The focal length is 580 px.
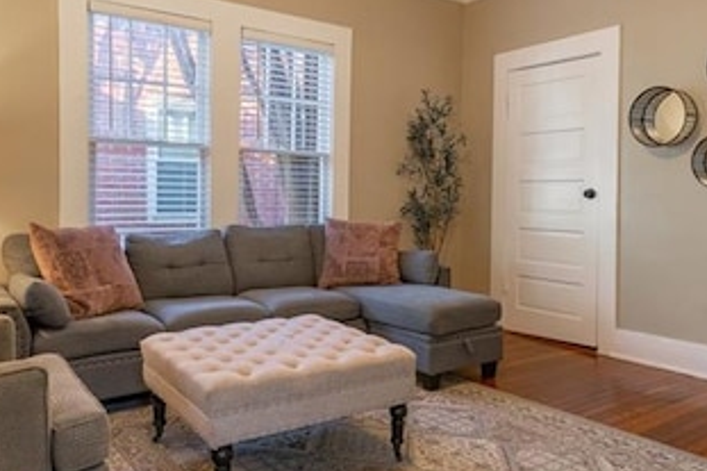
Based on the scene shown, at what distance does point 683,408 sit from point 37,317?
3.23 metres

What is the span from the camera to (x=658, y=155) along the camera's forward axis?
12.3ft

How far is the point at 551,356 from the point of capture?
4.03 meters

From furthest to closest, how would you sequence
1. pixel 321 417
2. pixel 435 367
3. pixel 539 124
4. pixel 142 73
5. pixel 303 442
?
pixel 539 124, pixel 142 73, pixel 435 367, pixel 303 442, pixel 321 417

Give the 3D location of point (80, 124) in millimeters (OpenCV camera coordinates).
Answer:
(-1610, -669, 3558)

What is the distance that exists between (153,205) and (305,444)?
6.76ft

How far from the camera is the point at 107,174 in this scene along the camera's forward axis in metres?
3.75

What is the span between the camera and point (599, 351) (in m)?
4.09

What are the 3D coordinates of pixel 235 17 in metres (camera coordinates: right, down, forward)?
(-0.80, -1.50, 4.02)

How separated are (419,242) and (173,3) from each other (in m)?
2.60

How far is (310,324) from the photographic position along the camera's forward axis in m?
2.78

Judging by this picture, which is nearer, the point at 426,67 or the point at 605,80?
the point at 605,80

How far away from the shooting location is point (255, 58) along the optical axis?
4.19 metres

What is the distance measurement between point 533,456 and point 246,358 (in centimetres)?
125

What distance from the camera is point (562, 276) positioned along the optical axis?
172 inches

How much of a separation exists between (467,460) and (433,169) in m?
3.00

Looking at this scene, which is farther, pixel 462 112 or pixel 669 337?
pixel 462 112

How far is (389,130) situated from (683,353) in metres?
2.69

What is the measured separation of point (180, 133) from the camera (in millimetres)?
3942

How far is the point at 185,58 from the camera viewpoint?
3.92 metres

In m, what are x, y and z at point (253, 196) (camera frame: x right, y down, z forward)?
(-0.71, -0.29, 4.29)

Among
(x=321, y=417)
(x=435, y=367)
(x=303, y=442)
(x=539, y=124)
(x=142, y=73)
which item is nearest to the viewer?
(x=321, y=417)

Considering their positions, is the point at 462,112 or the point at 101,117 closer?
the point at 101,117
